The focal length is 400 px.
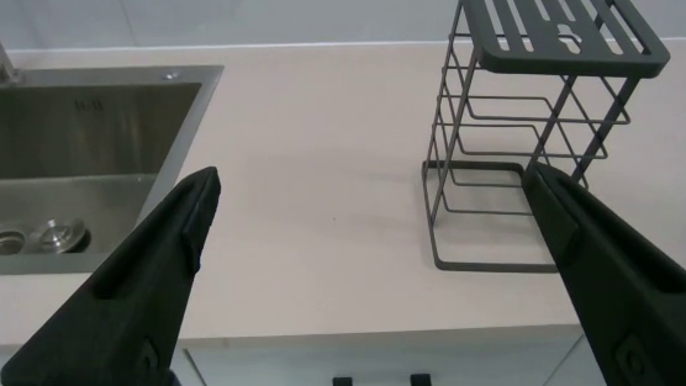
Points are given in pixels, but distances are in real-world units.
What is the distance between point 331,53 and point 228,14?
19.2 centimetres

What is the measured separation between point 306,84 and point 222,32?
0.23 metres

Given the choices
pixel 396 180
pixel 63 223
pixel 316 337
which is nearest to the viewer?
pixel 316 337

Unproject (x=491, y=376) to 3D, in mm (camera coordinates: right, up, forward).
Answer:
(159, -196, 423)

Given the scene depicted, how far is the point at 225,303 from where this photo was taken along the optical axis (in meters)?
0.34

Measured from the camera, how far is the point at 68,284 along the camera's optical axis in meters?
0.35

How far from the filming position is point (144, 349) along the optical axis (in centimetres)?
7.8

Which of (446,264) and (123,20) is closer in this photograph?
(446,264)

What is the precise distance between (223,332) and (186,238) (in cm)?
24.9

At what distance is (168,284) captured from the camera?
9.0cm

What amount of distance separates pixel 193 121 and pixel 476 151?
1.232 ft

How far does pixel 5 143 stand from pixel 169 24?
1.107 feet

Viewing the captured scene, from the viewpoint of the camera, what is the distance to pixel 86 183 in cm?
69.9

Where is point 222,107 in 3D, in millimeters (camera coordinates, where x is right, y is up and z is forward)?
(-171, 121, 577)

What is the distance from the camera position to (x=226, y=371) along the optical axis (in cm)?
37.4

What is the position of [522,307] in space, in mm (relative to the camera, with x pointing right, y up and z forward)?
(152, -97, 338)

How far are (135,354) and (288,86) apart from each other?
1.920ft

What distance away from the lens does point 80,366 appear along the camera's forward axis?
0.205ft

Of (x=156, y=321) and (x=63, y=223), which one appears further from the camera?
(x=63, y=223)

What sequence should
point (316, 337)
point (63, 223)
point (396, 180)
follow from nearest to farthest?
point (316, 337), point (396, 180), point (63, 223)

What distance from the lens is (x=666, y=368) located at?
0.07 meters

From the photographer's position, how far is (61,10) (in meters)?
0.69

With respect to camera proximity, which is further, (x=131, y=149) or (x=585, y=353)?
(x=131, y=149)
